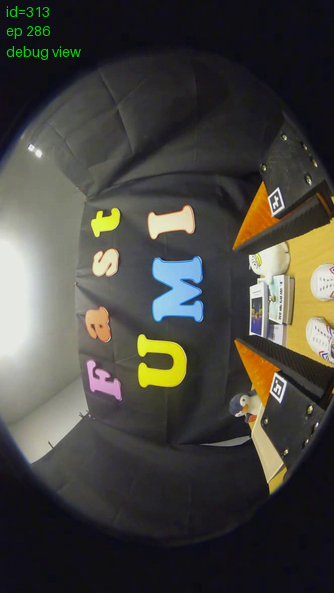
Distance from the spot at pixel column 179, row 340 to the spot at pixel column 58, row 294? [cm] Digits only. 184.8
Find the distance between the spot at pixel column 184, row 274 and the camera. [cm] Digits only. 89.1
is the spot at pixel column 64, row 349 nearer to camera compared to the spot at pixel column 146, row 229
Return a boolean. False
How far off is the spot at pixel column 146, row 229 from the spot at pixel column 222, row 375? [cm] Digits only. 100.2
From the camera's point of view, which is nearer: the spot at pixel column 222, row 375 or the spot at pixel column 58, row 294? spot at pixel column 222, row 375
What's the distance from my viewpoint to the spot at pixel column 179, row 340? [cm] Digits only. 90.3
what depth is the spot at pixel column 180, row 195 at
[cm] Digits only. 84.4
